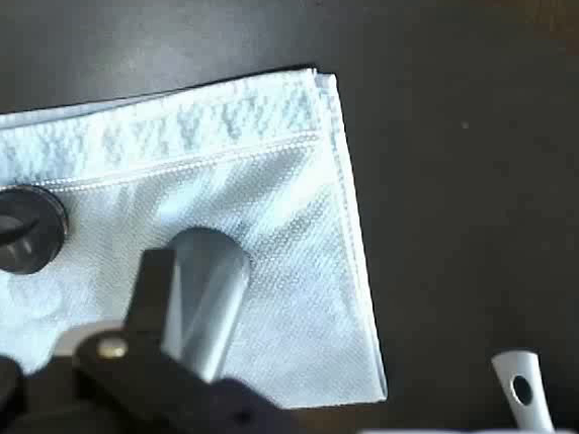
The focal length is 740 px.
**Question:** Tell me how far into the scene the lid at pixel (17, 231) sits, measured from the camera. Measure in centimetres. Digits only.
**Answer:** 56.7

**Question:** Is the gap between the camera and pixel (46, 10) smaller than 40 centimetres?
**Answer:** no

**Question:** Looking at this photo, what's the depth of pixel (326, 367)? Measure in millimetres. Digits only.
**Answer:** 675

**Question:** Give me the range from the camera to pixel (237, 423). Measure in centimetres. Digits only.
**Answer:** 9.1

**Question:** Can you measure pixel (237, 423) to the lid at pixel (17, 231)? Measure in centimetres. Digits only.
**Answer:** 51.8

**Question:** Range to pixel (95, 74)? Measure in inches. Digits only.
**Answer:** 23.3

